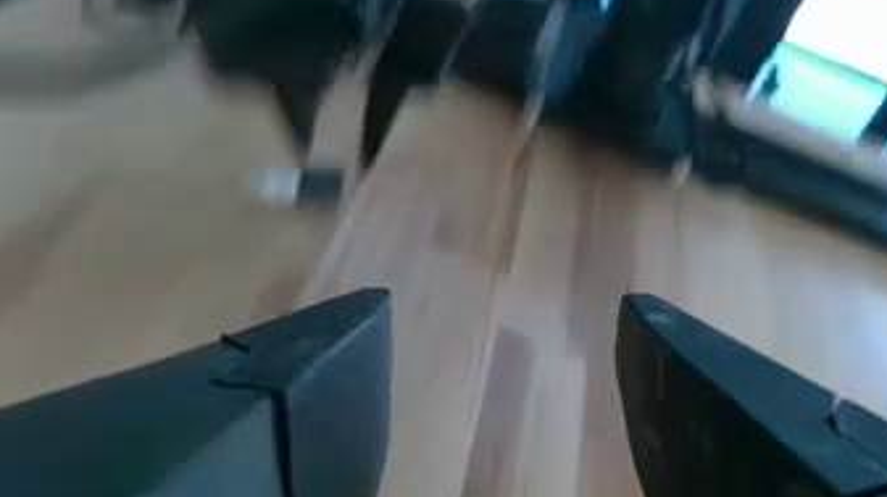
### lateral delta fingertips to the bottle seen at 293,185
It comes to 8 cm left.

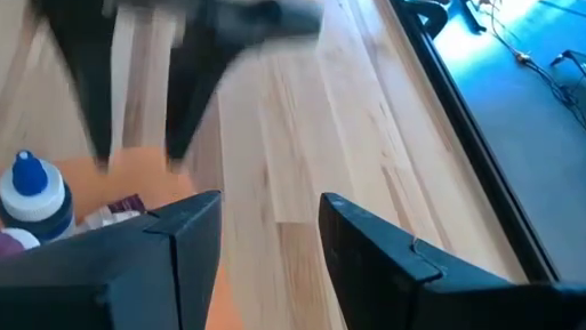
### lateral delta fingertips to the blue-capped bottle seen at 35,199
It comes to 11 cm left.

